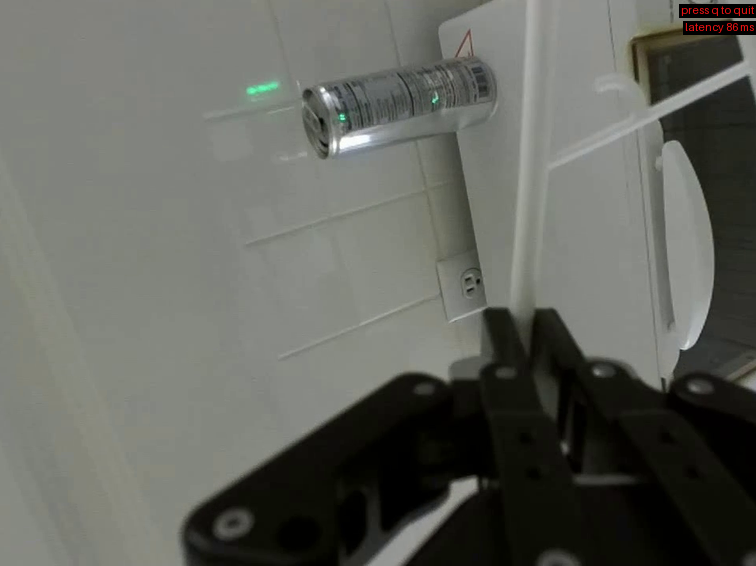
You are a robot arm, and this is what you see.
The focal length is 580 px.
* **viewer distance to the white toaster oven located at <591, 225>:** 0.452 metres
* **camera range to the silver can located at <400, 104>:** 0.453 metres
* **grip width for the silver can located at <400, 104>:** 0.057 metres
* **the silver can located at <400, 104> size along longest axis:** 0.164 metres
